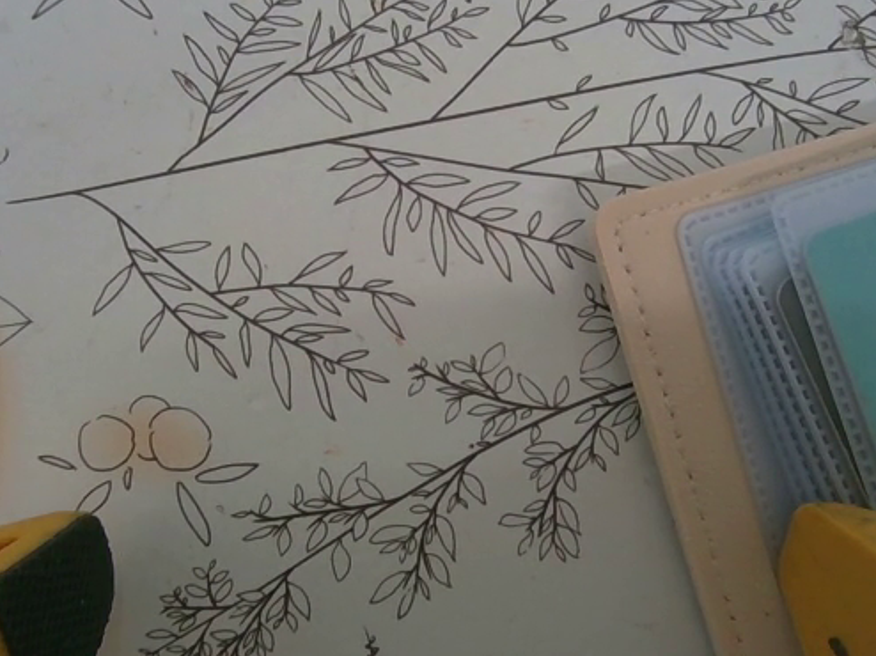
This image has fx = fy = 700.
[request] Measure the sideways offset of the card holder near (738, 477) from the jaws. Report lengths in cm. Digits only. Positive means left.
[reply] -4.1
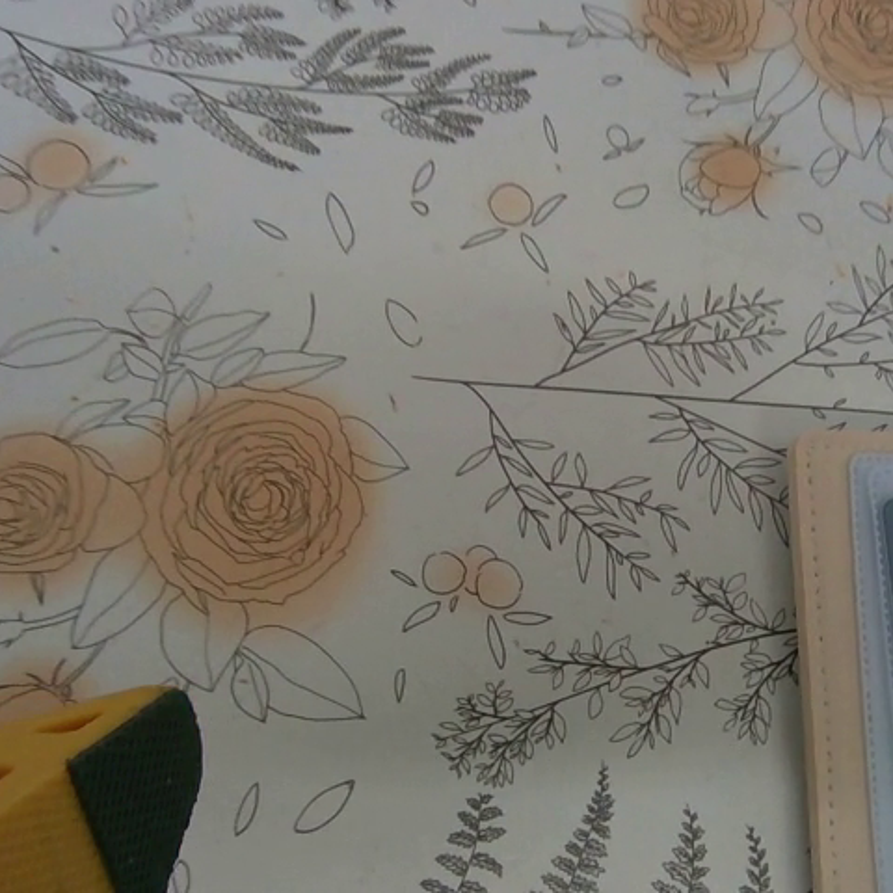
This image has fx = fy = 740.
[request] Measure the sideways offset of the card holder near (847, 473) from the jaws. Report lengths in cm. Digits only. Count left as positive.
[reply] -6.3
